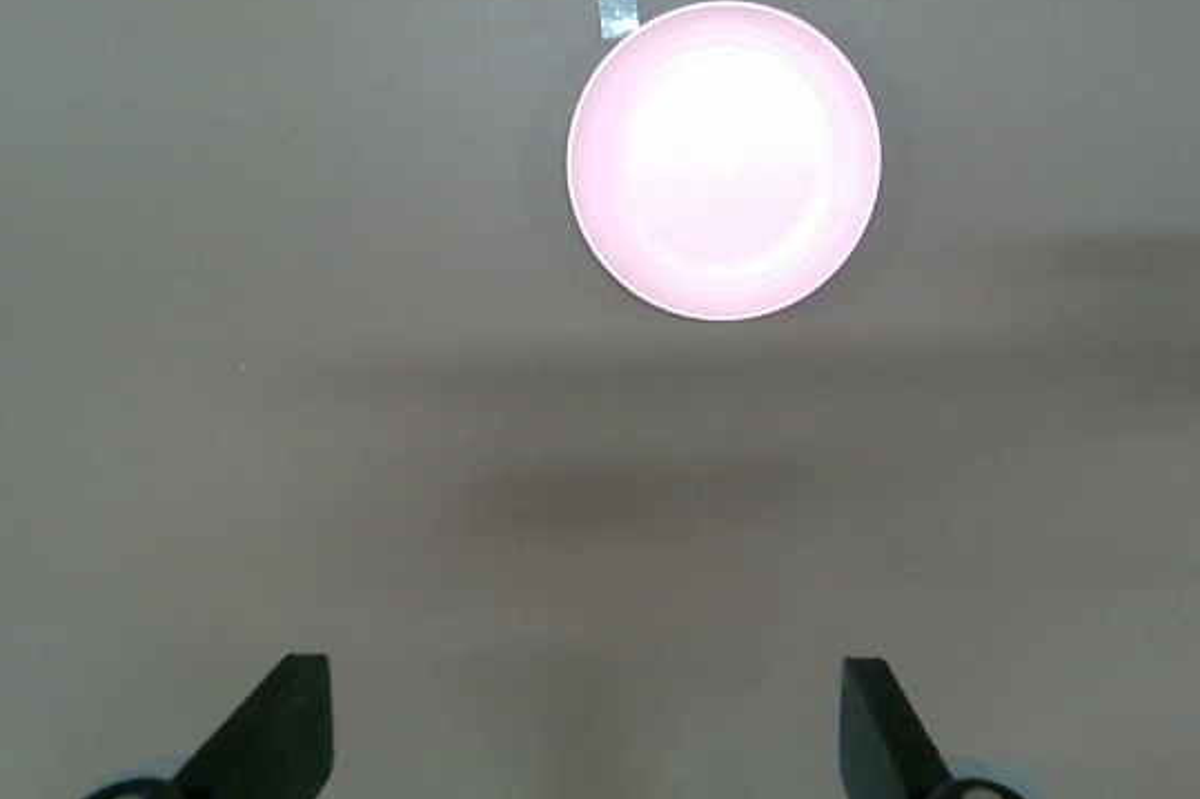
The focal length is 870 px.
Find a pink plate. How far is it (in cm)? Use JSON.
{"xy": [724, 159], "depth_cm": 56.0}
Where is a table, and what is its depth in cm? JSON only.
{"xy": [584, 740], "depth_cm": 65.4}
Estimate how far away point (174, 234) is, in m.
0.57
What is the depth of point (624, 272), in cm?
56.2
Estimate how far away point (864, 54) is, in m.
0.55
